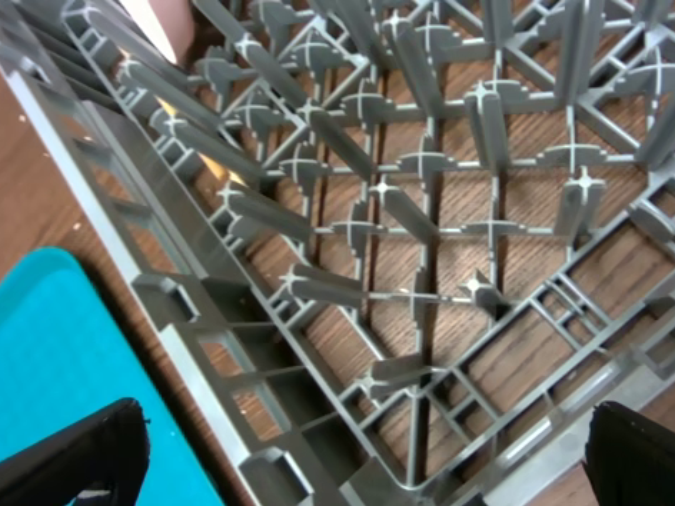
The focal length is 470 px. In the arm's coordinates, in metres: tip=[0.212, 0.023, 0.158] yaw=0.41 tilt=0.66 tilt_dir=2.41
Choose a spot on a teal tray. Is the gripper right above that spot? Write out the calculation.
Teal tray: at (37, 363)
Where the gripper would land: (460, 369)
Offset right in the picture ≈ -0.327 m
Offset up in the picture ≈ -0.008 m
Picture right, in the arm's axes = (cos(yaw), sin(yaw)) = (cos(0.41), sin(0.41)) = (0.917, 0.399)
Picture up, in the arm's axes = (-sin(yaw), cos(yaw)) = (-0.399, 0.917)
Move = offset right × picture right + offset up × picture up = -0.327 × (0.917, 0.399) + (-0.008) × (-0.399, 0.917) = (-0.297, -0.138) m
Target = tip + move = (0.212, 0.023) + (-0.297, -0.138) = (-0.085, -0.115) m
Distance to move = √((-0.297)² + (-0.138)²) = 0.327 m
Lined up (within 0.02 m)? 0.327 ≥ 0.02, so no
